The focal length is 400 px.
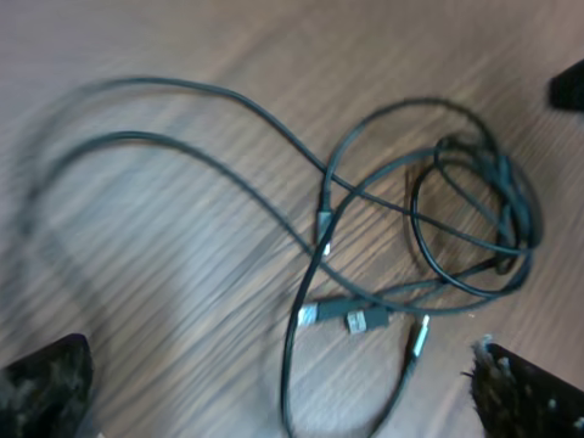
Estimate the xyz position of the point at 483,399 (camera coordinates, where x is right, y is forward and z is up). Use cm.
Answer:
(4.5, 9.2, -4.2)

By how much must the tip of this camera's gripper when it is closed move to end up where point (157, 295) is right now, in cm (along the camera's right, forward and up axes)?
(-7.5, 13.1, -1.0)

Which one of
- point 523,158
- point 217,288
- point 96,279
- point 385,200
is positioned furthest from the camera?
point 523,158

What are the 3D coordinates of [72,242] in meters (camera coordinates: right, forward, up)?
(-0.120, 0.214, -0.013)

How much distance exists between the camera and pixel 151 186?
23.2 cm

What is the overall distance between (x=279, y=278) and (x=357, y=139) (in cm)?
11.5

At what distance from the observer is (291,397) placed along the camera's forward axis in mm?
244

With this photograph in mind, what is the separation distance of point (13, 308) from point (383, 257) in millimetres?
224

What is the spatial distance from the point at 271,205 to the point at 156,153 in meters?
0.077

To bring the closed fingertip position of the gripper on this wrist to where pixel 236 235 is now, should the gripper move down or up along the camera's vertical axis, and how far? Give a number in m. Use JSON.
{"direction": "up", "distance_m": 0.024}

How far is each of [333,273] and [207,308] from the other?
0.086m

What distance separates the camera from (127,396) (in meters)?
0.213

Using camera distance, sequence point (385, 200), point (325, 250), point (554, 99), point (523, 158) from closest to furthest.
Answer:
point (554, 99), point (325, 250), point (385, 200), point (523, 158)

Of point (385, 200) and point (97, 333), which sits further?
point (385, 200)

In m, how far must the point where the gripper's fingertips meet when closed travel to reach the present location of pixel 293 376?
0.165

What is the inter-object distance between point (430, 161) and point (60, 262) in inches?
10.24

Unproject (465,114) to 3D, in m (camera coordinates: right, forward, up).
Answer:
(0.143, 0.326, 0.086)

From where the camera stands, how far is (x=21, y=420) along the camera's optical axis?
7.1 centimetres

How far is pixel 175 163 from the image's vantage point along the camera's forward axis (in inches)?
9.43

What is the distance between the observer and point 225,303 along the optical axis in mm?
238

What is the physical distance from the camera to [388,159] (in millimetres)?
294

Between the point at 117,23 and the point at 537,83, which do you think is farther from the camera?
the point at 537,83

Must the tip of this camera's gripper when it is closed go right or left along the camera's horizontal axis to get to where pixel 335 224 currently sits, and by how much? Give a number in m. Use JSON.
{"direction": "right", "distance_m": 0.031}

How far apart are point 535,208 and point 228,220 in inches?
10.51

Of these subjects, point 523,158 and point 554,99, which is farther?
point 523,158

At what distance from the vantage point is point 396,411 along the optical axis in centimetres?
26.8

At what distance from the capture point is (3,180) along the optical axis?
207mm
